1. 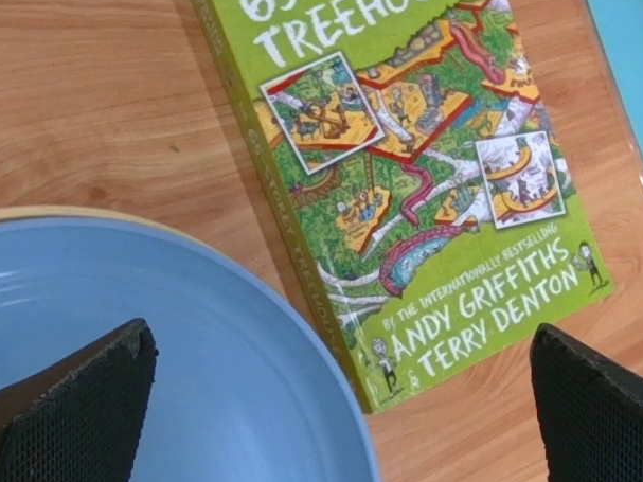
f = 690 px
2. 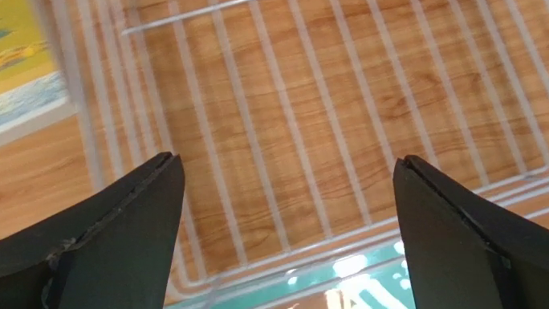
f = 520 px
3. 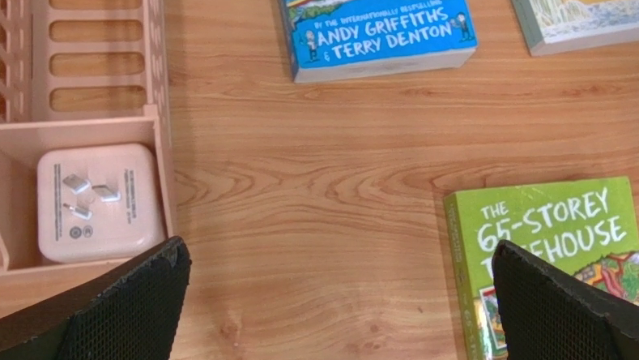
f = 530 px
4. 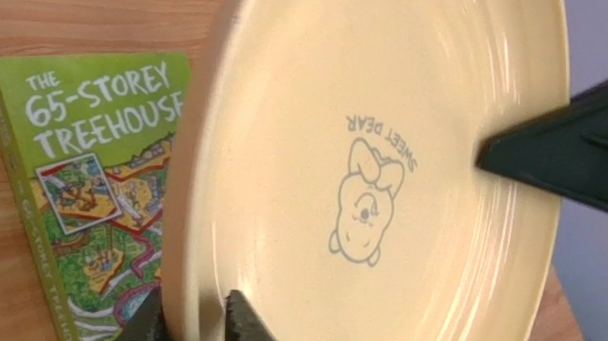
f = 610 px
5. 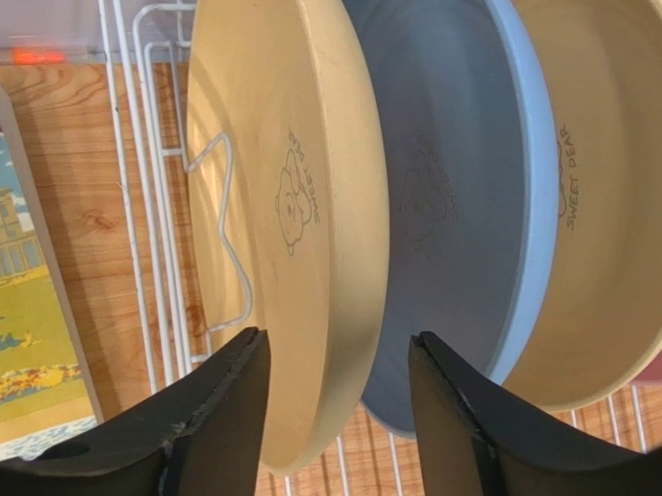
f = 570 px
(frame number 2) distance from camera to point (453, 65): 40 cm.
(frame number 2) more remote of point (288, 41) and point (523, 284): Point (288, 41).
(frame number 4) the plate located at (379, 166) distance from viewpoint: 20 cm.
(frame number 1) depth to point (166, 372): 24 cm.
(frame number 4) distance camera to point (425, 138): 22 cm.
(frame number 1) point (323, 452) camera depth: 25 cm.
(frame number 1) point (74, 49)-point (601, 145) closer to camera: Point (74, 49).
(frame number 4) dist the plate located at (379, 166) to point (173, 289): 10 cm.
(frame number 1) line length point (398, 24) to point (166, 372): 17 cm.
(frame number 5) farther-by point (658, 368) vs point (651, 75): 5 cm.
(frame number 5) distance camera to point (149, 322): 30 cm.
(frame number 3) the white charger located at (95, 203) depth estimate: 27 cm.
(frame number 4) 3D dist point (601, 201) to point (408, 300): 9 cm.
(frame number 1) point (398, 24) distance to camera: 28 cm.
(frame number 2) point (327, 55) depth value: 40 cm.
